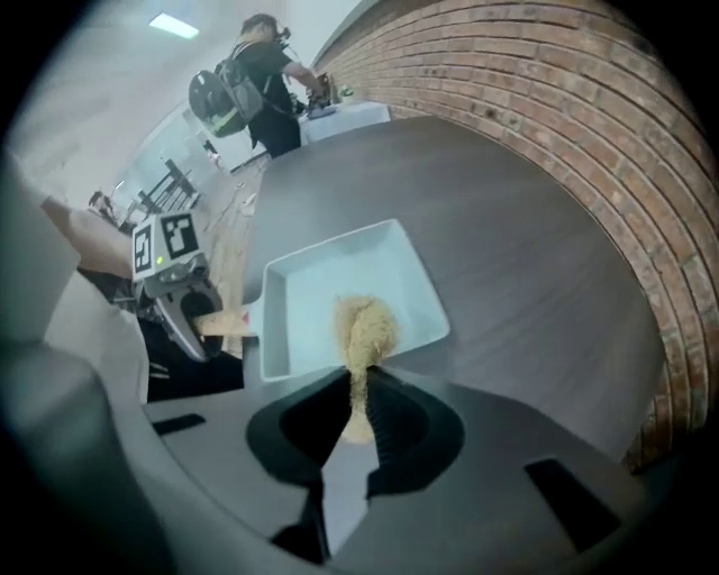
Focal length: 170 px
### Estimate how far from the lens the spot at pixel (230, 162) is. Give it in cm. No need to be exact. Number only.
279

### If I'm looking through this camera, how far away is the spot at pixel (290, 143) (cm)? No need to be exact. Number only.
90

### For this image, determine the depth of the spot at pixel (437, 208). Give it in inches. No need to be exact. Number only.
10

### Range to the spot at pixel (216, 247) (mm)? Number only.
1665

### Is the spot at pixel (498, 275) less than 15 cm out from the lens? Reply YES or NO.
NO

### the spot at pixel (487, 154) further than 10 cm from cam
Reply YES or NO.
YES

